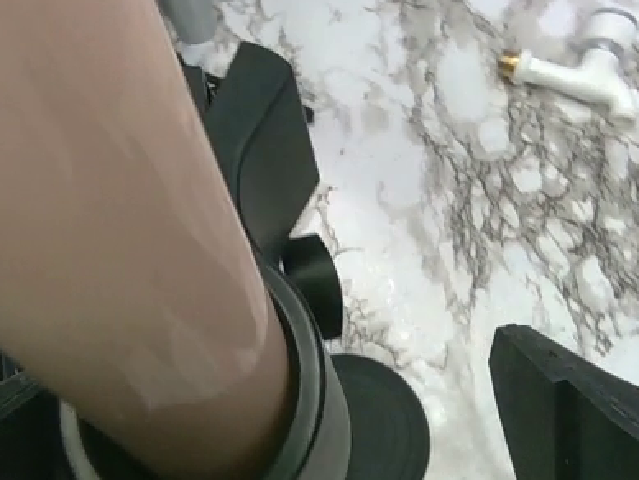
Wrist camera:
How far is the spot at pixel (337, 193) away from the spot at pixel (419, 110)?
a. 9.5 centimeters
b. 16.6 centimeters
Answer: a
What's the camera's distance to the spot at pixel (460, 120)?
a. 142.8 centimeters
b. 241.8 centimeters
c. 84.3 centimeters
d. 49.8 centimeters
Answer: d
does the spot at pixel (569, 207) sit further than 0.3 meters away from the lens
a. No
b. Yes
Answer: b
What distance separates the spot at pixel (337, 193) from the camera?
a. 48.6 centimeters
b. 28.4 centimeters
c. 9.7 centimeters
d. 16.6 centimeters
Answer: a
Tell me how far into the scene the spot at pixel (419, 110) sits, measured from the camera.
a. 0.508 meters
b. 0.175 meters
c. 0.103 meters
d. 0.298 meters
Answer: a
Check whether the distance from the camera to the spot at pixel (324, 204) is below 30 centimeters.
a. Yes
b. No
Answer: b
